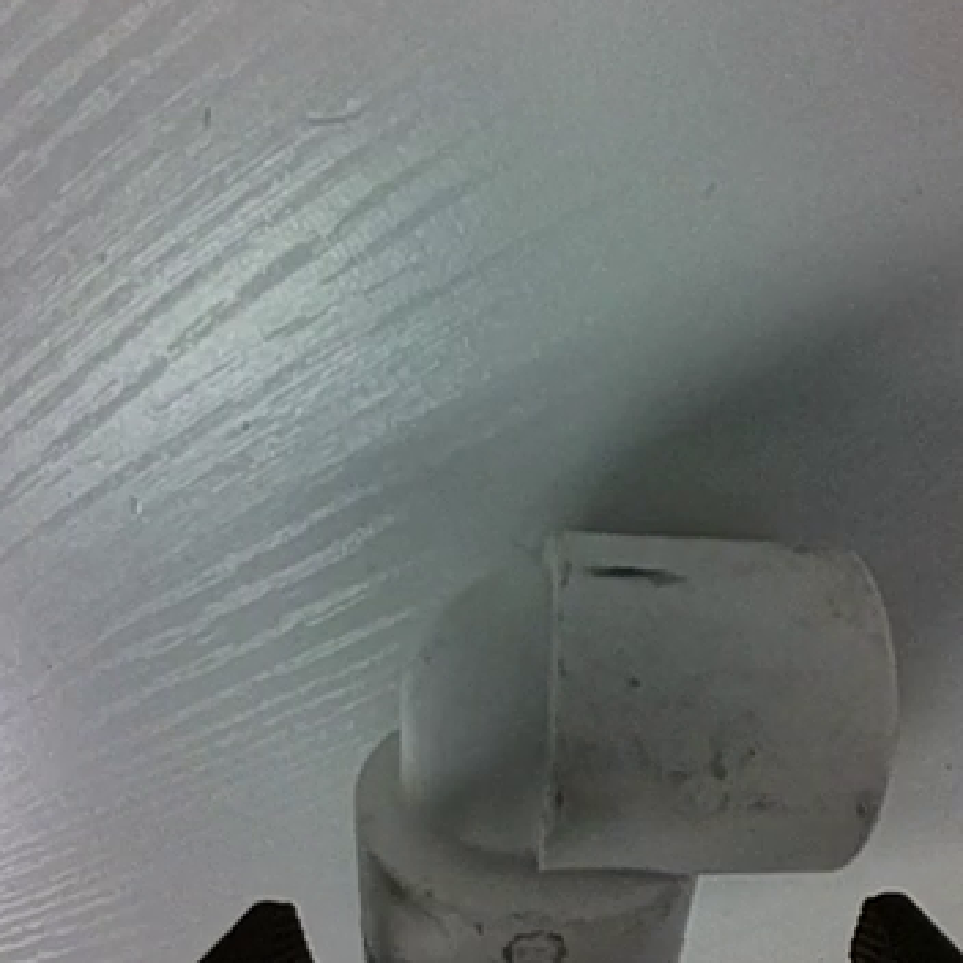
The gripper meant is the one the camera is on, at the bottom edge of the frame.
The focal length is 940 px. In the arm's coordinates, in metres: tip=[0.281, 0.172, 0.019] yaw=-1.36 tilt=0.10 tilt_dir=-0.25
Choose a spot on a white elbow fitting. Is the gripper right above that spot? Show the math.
White elbow fitting: at (644, 811)
Where the gripper would land: (603, 941)
Offset right in the picture ≈ 0.003 m
Offset up in the picture ≈ 0.027 m
Picture right, in the arm's axes = (cos(yaw), sin(yaw)) = (cos(-1.36), sin(-1.36)) = (0.209, -0.978)
Picture up, in the arm's axes = (-sin(yaw), cos(yaw)) = (0.978, 0.209)
Move = offset right · picture right + offset up · picture up = 0.003 · (0.209, -0.978) + 0.027 · (0.978, 0.209) = (0.027, 0.003) m
New position = tip + move = (0.281, 0.172) + (0.027, 0.003) = (0.308, 0.175) m
Length of the move = √(0.027² + 0.003²) = 0.027 m
Lined up (within 0.02 m)? 0.027 ≥ 0.02, so no
